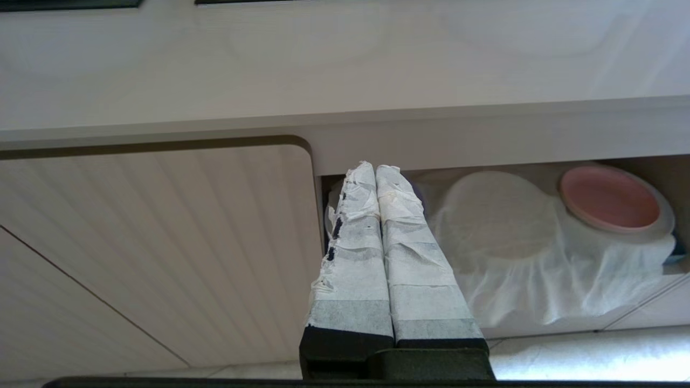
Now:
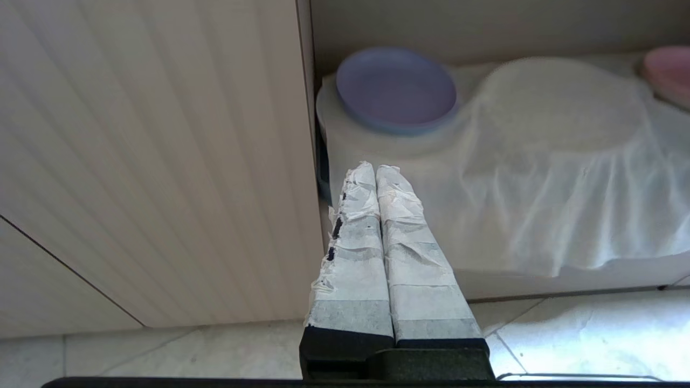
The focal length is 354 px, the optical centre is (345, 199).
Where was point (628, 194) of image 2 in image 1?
[543, 285]
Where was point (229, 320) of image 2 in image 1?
[255, 361]
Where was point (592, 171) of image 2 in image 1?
[517, 271]
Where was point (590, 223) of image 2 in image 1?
[519, 303]
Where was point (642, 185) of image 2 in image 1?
[553, 279]
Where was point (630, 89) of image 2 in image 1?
[550, 204]
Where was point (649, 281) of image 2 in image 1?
[583, 327]
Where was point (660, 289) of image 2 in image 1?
[594, 332]
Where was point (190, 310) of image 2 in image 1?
[228, 355]
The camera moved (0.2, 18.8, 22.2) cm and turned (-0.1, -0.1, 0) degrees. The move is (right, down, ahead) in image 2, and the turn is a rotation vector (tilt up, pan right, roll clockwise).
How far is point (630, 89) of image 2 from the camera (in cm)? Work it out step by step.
Match in image 1: (550, 204)
Lens distortion: small
Without the rotation = (550, 204) rotated by (0.1, 0.1, 0) degrees = (551, 203)
Disparity in y = 203 - 89 = 114 px
Pixels from centre = 203 - 199 = 4 px
Depth = (focal length * move down - pixels from centre * move ahead) / disparity = (354 * 18.8 - 4 * 22.2) / 114 = (6655.2 - 88.8) / 114 = 6566.4 / 114 = 57.6 cm
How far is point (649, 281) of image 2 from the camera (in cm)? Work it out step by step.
Match in image 1: (583, 327)
Lens distortion: small
Without the rotation = (583, 327) rotated by (0.1, 0.1, 0) degrees = (584, 326)
Disparity in x = 584 - 649 = -65 px
Pixels from centre = 584 - 345 = 239 px
Depth = (focal length * move right - pixels from centre * move ahead) / disparity = (354 * 0.2 - 239 * 22.2) / (-65) = (70.8 - 5305.8) / (-65) = -5235 / (-65) = 80.5 cm
